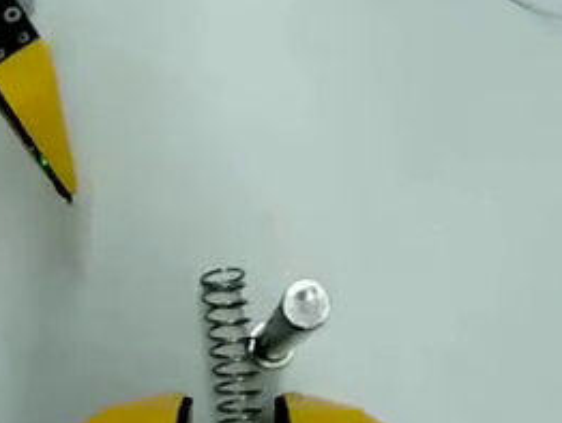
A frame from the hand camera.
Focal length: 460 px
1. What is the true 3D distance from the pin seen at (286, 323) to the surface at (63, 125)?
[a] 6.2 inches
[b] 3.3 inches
b
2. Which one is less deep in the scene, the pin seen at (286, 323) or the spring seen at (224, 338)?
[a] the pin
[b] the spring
a
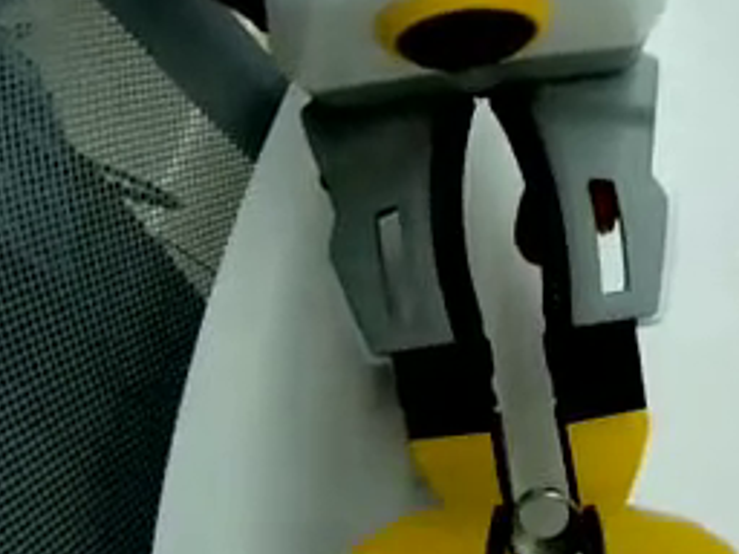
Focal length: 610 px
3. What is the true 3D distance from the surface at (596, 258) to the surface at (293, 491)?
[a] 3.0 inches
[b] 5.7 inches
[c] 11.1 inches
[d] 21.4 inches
b
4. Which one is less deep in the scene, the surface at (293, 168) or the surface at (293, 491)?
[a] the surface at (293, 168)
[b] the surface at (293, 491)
b
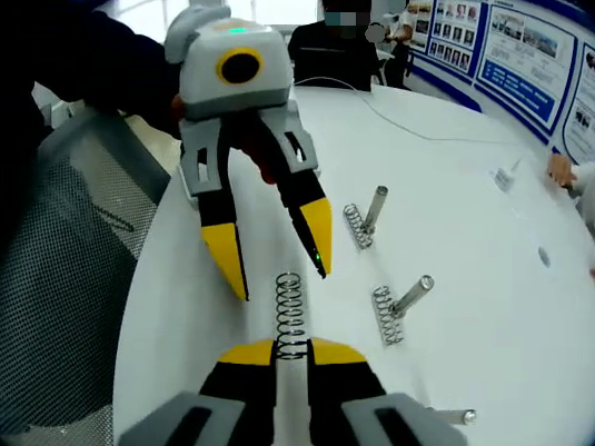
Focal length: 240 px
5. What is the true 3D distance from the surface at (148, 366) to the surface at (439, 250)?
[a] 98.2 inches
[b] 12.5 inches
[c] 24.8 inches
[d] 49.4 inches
b
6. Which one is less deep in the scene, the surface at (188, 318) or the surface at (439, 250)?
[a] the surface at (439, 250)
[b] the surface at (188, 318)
b
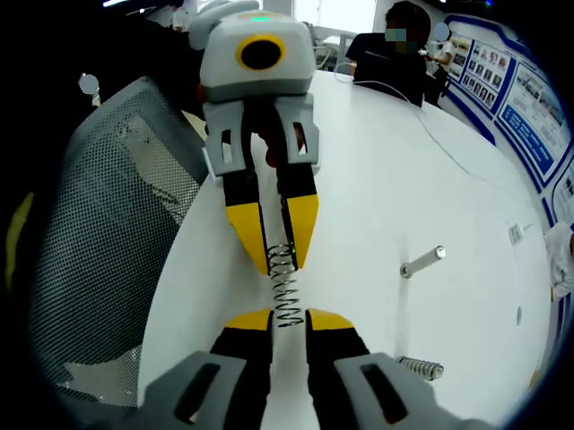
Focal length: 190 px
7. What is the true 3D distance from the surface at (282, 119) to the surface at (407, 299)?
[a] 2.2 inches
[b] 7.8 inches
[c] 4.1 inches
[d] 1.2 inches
b
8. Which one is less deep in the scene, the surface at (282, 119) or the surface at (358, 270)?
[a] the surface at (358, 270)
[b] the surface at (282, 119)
b
